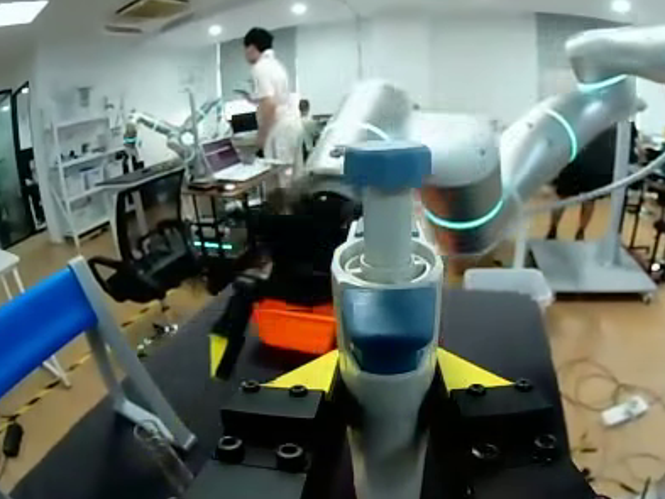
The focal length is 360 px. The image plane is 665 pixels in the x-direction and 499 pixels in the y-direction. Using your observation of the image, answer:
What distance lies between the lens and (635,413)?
942 mm

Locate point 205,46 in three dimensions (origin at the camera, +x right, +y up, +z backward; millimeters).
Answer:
(-2441, 3575, -5490)

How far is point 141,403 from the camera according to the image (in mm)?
488

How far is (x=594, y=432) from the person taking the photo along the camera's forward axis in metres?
0.98

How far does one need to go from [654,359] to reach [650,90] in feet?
15.65

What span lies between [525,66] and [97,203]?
609.6 cm

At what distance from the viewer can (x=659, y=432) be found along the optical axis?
830 mm

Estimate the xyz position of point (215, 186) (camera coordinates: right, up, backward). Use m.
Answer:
(-0.701, 0.357, -2.040)

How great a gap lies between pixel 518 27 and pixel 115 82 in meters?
5.78

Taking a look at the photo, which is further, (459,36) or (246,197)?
(459,36)

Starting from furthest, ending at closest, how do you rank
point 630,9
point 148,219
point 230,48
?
point 230,48, point 630,9, point 148,219

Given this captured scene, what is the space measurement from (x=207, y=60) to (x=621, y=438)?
23.483 ft

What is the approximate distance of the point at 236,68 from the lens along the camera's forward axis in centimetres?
560.4

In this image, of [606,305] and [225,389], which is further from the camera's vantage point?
[606,305]

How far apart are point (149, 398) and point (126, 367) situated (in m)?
0.05

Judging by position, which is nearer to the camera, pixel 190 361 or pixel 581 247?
pixel 190 361

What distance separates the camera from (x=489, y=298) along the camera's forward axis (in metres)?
0.68

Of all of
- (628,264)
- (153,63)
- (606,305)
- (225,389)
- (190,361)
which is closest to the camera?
(225,389)

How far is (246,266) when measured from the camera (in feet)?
8.92

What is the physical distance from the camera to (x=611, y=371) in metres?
1.23

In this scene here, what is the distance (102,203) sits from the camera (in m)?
3.98

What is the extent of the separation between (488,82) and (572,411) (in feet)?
15.05

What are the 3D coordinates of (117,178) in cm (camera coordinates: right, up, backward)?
(-209.4, 61.9, -296.8)
